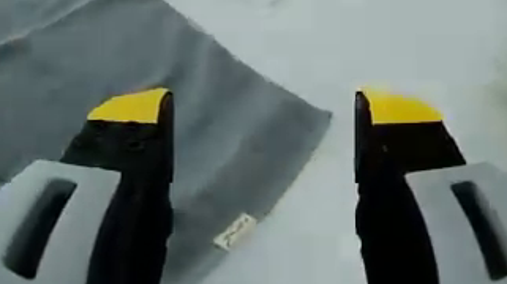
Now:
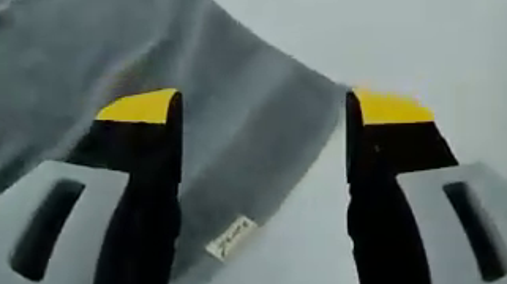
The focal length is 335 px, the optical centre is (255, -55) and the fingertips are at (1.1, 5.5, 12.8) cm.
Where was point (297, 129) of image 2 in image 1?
[286, 149]
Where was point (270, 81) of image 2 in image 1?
[262, 109]
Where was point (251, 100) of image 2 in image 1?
[245, 126]
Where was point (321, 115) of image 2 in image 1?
[305, 138]
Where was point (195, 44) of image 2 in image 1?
[198, 83]
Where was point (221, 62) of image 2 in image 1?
[219, 94]
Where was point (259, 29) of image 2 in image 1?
[253, 65]
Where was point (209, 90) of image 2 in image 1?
[207, 119]
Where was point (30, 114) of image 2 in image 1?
[50, 134]
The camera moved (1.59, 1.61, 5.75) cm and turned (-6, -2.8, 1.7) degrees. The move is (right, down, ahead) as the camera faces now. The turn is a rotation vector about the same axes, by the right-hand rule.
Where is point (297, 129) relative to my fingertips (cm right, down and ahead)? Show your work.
In image 1: (286, 149)
Lens distortion: too large to triangulate
Depth ≈ 23.8 cm
Right of the camera ≈ 3.4 cm
Down from the camera ≈ 14.8 cm
Offset = (right, down, depth) − fingertips = (3.4, 14.8, 23.8) − (1.1, 5.5, 12.8) = (2.3, 9.3, 11.0) cm
Between the fingers? no
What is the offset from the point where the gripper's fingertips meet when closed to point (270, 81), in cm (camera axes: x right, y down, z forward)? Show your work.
In image 1: (262, 109)
Lens distortion: too large to triangulate
Depth ≈ 27.6 cm
Right of the camera ≈ 1.3 cm
Down from the camera ≈ 11.9 cm
Offset = (right, down, depth) − fingertips = (1.3, 11.9, 27.6) − (1.1, 5.5, 12.8) = (0.2, 6.4, 14.8) cm
Between the fingers? no
